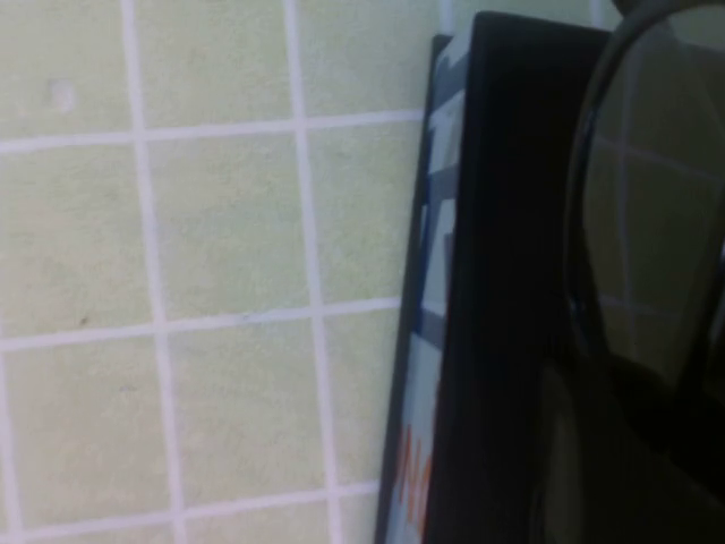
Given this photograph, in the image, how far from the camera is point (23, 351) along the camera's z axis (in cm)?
16.7

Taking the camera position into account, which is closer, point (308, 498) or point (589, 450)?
point (589, 450)

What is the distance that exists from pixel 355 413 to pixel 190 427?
0.041m

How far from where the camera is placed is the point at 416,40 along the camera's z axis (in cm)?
17.3

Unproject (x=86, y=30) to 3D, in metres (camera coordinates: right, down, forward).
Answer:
(-0.065, -0.061, 0.164)

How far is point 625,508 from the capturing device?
3.04 inches

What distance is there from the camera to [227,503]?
174 mm

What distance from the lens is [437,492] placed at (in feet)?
0.512

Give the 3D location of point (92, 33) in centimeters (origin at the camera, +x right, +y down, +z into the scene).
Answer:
(-6.3, -6.0, 16.4)

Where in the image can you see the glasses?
[664, 215]

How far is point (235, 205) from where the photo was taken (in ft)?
0.558

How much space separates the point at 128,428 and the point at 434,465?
2.98 inches

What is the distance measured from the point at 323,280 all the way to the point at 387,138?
0.128ft

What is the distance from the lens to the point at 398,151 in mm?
173

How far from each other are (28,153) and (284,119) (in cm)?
6.1

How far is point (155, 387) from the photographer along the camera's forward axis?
0.170m
